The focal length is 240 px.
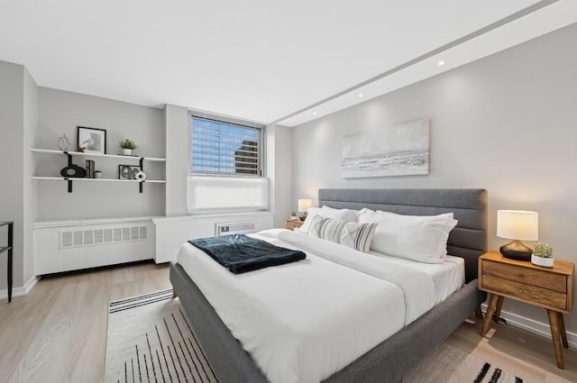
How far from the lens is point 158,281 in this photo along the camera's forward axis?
3139 mm

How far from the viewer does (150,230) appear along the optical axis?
378cm

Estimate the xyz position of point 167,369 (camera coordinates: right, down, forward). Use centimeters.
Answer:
(-82, 120, 161)

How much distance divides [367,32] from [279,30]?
2.49ft

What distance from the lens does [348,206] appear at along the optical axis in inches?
138

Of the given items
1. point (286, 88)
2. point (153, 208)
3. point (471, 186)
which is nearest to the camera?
point (471, 186)

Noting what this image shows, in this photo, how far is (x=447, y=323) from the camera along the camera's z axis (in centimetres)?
174

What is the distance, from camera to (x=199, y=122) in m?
4.34

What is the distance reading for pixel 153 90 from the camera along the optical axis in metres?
3.26

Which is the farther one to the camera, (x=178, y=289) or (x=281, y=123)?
(x=281, y=123)

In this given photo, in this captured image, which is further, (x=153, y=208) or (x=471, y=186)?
(x=153, y=208)

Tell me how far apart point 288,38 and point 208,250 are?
206 cm

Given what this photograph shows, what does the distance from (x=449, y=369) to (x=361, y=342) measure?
3.04 ft

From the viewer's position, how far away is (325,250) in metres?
2.18

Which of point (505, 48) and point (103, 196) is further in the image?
point (103, 196)

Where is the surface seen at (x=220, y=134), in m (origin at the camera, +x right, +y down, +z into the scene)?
(-1.31, -1.09, 4.57)

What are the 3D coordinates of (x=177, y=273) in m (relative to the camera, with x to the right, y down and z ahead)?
(-1.11, 0.82, 2.37)

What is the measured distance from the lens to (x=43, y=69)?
2748 millimetres

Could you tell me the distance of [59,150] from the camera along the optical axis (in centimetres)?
319

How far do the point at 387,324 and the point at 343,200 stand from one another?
2348 mm

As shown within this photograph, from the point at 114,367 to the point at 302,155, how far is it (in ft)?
12.9

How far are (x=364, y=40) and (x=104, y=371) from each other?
3245 millimetres

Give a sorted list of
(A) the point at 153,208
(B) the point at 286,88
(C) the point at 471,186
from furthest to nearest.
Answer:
(A) the point at 153,208
(B) the point at 286,88
(C) the point at 471,186
